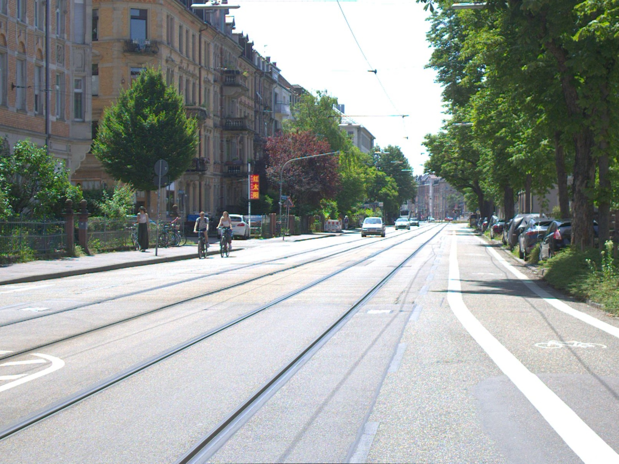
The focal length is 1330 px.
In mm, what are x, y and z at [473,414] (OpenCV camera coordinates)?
(1213, 1344, 9822)

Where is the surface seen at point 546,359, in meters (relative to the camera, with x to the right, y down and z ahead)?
(2.39, 1.28, 13.36)

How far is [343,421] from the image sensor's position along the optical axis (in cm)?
949

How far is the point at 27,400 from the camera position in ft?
35.0

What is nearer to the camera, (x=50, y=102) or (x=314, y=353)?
(x=314, y=353)

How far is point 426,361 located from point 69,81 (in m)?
52.4

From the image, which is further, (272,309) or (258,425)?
(272,309)

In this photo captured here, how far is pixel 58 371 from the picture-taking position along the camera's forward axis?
1254 cm

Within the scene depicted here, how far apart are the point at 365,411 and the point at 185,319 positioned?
8.85 metres

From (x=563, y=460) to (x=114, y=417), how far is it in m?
3.44

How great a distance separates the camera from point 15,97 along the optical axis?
183ft

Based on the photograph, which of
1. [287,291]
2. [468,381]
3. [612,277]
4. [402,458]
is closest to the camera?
[402,458]

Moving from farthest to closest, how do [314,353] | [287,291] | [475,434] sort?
[287,291], [314,353], [475,434]

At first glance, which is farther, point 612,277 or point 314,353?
point 612,277

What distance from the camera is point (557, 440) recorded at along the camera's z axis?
8.65 meters

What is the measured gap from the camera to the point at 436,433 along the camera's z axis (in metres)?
9.00

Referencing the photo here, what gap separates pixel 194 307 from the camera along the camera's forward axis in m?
20.7

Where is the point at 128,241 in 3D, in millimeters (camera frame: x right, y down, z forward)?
(-6829, 366, 50035)

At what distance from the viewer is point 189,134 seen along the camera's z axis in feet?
225

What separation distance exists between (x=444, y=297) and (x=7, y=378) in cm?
1183

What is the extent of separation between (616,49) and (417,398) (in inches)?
707

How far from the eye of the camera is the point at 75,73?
63526 millimetres

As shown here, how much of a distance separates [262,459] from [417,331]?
8.61 meters
